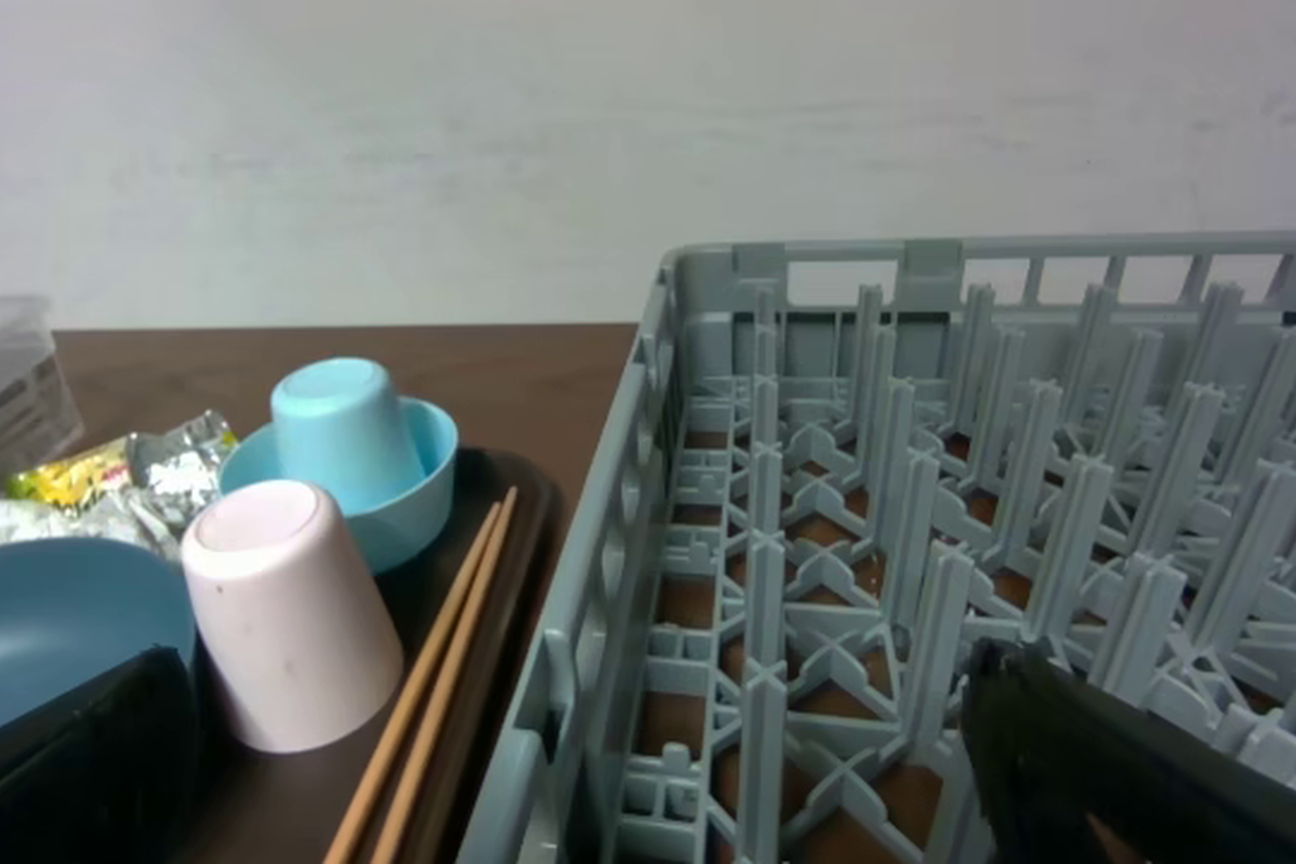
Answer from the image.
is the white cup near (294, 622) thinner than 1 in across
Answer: no
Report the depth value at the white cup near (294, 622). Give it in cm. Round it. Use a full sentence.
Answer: Measured from the camera, the white cup near (294, 622) is 27 cm away.
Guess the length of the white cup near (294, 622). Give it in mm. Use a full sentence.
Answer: In the real world, the longest dimension of the white cup near (294, 622) is about 99 mm.
